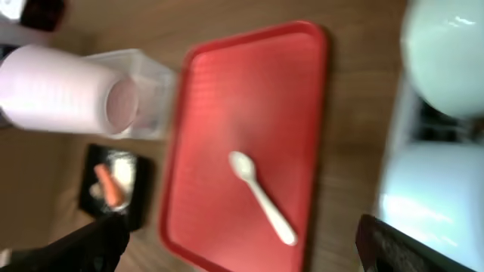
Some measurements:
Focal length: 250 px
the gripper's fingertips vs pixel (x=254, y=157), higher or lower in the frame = lower
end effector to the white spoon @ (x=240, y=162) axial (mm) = 269
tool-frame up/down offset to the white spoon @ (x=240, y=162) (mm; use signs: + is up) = -132
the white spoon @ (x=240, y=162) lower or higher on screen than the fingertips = higher
